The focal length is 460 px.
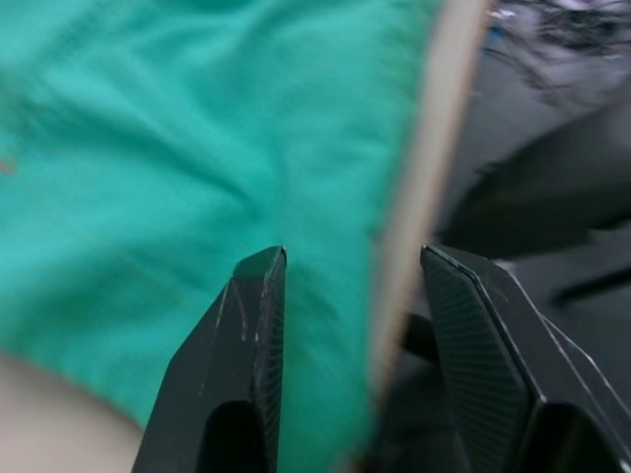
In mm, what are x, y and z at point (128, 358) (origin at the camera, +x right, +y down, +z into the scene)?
(-40, 26, 97)

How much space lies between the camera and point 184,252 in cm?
10.8

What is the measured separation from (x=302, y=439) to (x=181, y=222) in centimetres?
5.7

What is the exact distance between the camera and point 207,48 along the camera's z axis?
136mm

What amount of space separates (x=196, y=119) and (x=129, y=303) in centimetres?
5.5

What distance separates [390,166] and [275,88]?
0.042m

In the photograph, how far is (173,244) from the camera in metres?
0.108

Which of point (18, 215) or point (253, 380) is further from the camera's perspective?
point (18, 215)

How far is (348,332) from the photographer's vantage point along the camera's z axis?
98 millimetres

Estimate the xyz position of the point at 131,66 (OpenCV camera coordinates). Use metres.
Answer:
(-0.055, -0.051, 0.132)

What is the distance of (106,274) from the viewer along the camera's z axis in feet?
0.336

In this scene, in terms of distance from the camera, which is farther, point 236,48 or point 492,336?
point 236,48

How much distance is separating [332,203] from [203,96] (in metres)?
0.054

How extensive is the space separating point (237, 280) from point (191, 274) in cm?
3.3

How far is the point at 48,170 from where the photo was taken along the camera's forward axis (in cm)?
12.1

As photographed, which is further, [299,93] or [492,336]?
[299,93]

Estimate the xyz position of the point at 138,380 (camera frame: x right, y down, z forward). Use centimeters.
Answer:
(-3.7, 3.0, 9.5)

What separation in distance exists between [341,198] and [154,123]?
0.187 feet

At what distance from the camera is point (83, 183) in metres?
0.118

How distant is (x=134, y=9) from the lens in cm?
14.1

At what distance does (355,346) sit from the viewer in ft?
0.320
